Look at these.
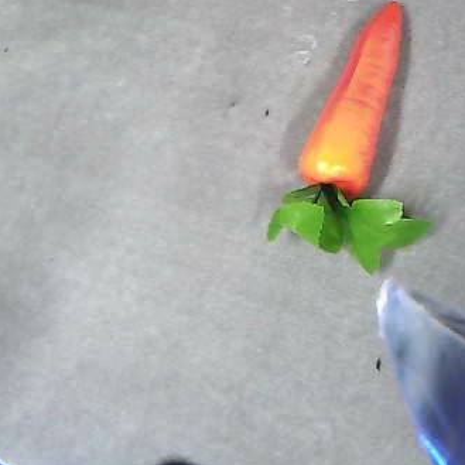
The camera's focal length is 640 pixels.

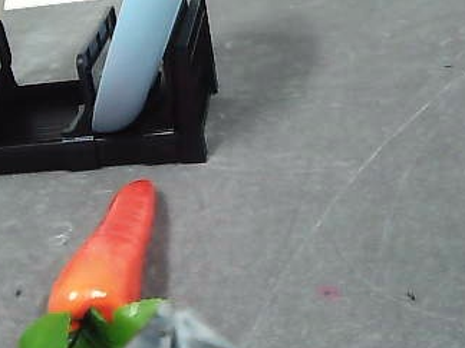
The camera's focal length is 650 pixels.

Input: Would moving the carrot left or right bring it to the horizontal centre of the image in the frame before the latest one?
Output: left
